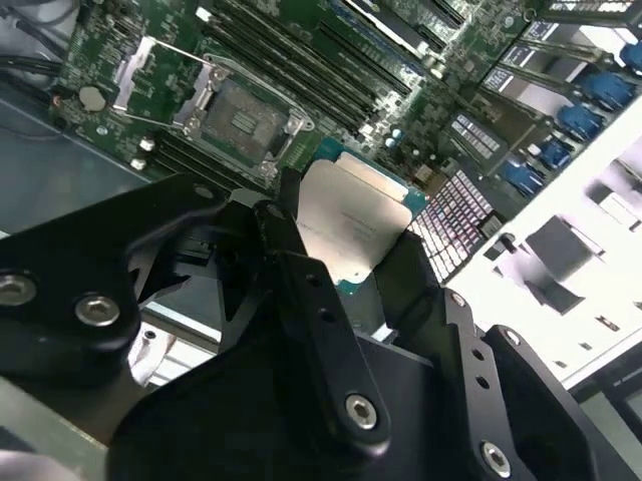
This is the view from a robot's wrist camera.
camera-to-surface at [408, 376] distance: 0.085m.
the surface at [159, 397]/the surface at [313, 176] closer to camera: The surface at [159, 397].
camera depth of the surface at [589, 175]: 0.205m.
